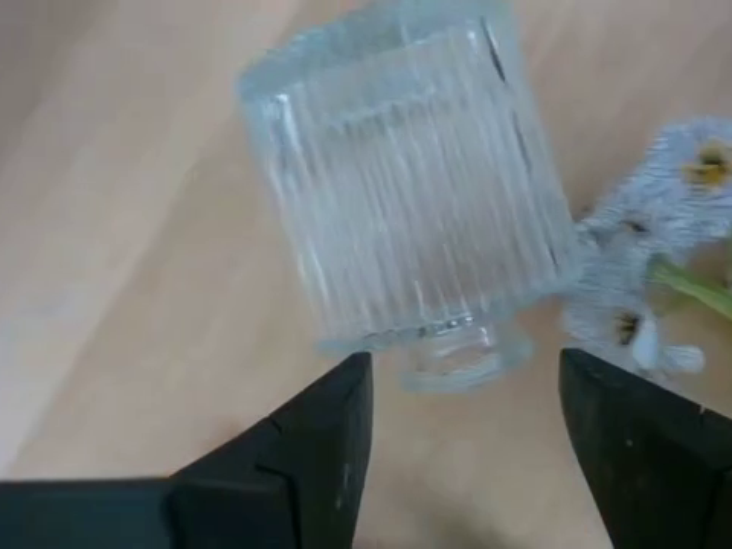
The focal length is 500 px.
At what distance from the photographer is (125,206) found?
149 mm

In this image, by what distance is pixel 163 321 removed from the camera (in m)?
0.149

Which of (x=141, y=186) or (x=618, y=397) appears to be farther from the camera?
(x=141, y=186)

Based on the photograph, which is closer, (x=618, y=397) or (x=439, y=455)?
(x=618, y=397)

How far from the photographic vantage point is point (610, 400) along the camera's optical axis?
0.077 m

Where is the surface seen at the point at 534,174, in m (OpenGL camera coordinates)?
(0.047, 0.028, -0.132)

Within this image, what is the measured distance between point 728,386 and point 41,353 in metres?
0.197

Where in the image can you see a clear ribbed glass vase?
[406,182]

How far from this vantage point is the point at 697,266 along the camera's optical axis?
0.120 metres

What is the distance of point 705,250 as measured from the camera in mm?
120

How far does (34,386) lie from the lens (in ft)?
0.506

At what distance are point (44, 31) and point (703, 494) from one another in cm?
18.9

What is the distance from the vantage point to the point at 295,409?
78 millimetres

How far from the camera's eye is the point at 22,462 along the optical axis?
0.510 feet

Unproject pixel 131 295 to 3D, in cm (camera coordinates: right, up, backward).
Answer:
(-6.7, -0.6, -15.0)

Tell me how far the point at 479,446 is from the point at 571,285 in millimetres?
53

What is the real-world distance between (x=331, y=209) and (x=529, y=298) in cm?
6.1

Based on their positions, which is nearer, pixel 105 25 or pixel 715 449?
pixel 715 449
